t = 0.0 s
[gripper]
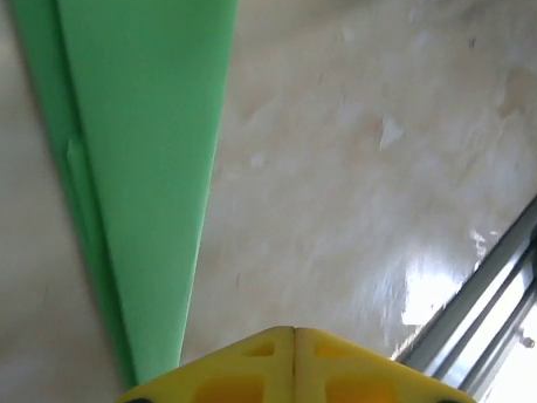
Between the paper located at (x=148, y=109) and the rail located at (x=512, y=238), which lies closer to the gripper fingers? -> the paper
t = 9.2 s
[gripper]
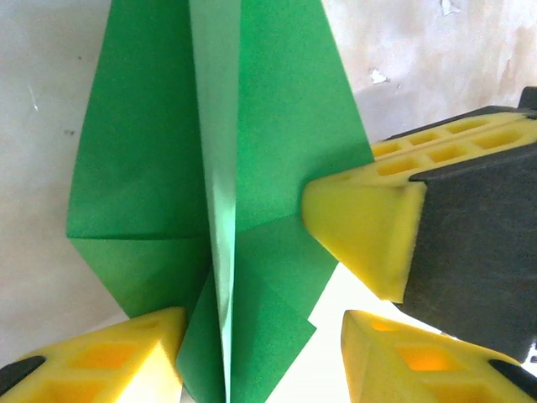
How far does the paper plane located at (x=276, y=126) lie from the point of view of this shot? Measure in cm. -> ~8.6 cm
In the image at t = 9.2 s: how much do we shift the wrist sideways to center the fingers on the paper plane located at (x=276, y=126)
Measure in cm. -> 0.3 cm right
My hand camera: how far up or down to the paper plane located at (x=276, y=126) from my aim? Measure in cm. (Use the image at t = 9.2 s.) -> 5.2 cm up
